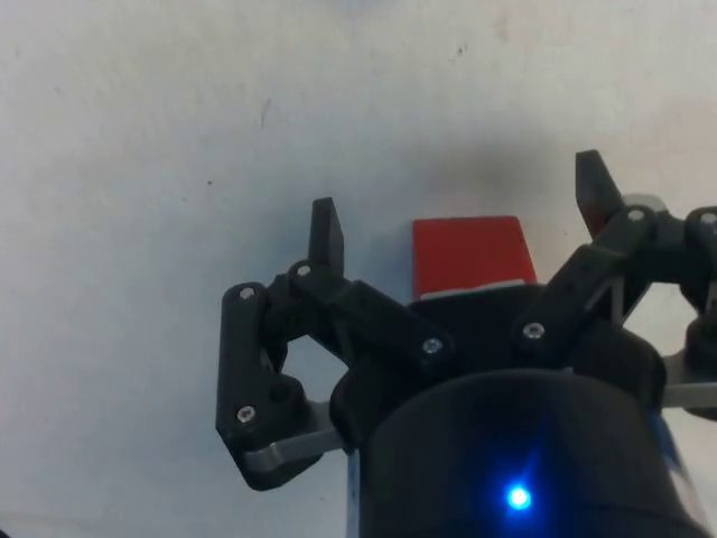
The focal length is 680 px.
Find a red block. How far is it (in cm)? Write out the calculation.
Position in the image: (478, 251)
Edge pixels: (413, 260), (525, 244)
Size in the image = √((525 − 413)² + (260 − 244)²) = 113 px
Physical size ≈ 4.9 cm
Depth = focal length × physical size ÷ size in the image = 680 × 4.9 ÷ 113 = 29.5 cm
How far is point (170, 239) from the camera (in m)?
0.320
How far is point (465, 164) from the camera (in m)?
0.293
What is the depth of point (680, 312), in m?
0.354
